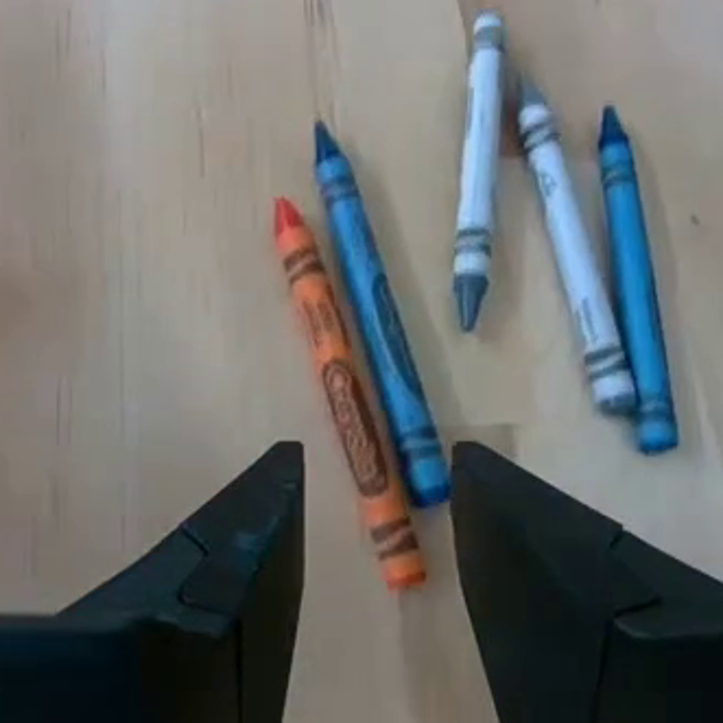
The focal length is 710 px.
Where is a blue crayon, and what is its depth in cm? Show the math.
Position in the image: (357, 254)
Opposite edges: (319, 122), (435, 503)
Size in pixels = √((435 - 319)² + (503 - 122)²) = 398 px
True size ≈ 9.3 cm
Distance from the camera = focal length × true size / size in pixels = 710 × 9.3 / 398 = 16.6 cm
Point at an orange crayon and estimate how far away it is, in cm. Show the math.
Position in the image: (313, 295)
Opposite edges: (287, 202), (409, 587)
Size in pixels = √((409 - 287)² + (587 - 202)²) = 404 px
True size ≈ 8.7 cm
Distance from the camera = focal length × true size / size in pixels = 710 × 8.7 / 404 = 15.3 cm
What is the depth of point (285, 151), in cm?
17.2
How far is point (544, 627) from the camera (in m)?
0.072
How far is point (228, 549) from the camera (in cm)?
6.9
